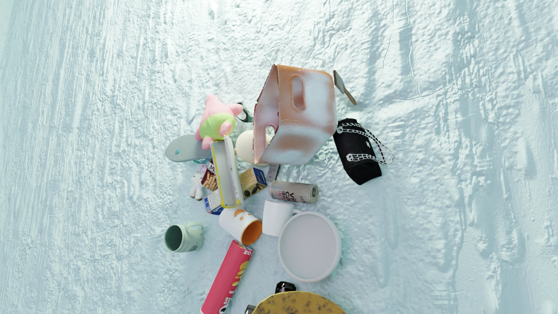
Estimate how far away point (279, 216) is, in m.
1.052
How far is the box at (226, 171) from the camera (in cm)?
115.2
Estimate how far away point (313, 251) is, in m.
0.990
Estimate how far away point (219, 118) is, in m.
1.244
